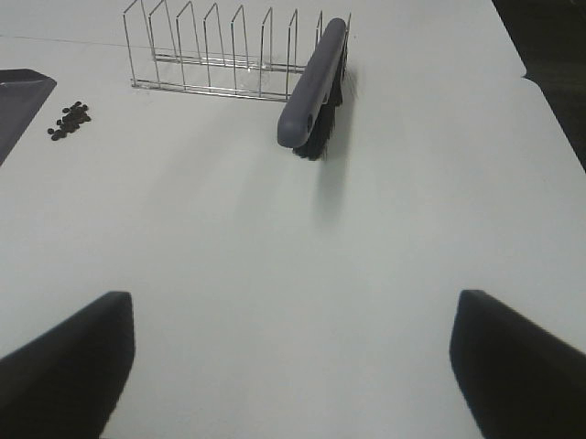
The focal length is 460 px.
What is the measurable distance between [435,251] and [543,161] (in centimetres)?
22.1

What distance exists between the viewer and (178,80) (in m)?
0.68

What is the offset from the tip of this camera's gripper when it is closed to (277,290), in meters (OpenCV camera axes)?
(-0.015, 0.050, 0.310)

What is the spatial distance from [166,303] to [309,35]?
551 mm

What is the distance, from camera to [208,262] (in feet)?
1.47

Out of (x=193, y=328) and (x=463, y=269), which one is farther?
(x=463, y=269)

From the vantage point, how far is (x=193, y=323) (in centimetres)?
40.4

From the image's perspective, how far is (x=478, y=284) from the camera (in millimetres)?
442

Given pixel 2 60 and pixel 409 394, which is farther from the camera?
pixel 2 60

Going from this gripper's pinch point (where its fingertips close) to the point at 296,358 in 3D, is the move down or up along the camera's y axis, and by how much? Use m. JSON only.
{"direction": "down", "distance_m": 0.099}

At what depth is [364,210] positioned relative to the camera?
506 mm

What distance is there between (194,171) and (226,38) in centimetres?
32.7

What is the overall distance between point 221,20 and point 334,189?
0.45m

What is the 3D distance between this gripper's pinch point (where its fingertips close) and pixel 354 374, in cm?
28.4

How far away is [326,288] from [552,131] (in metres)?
0.41

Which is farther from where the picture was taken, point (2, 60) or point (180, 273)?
point (2, 60)

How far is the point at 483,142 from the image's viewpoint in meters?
0.60

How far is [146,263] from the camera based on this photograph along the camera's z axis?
44.6cm

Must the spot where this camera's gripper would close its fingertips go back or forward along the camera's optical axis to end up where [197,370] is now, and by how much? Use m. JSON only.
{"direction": "forward", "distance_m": 0.256}

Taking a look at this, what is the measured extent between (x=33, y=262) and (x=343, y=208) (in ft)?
1.03

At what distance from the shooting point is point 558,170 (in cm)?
56.2

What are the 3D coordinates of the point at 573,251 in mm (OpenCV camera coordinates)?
(288, 49, 475)

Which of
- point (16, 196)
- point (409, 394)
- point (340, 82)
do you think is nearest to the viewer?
point (409, 394)

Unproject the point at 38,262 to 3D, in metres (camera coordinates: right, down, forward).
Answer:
(-0.244, 0.057, 0.443)

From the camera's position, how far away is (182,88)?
2.175 ft

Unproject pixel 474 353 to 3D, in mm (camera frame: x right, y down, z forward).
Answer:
(43, 36, 110)

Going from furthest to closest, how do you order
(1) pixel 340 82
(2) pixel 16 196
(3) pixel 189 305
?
(1) pixel 340 82
(2) pixel 16 196
(3) pixel 189 305
